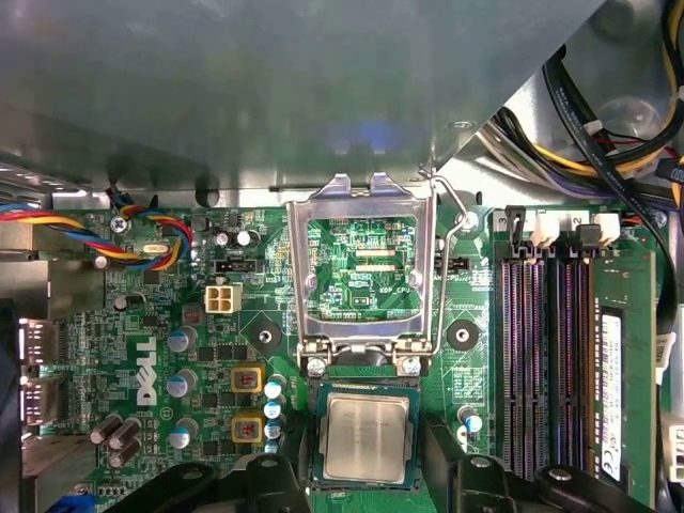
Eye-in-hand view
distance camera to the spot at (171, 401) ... 16.3 cm.
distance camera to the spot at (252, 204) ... 17.1 cm.
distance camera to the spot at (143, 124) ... 9.2 cm.
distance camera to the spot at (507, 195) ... 17.1 cm.
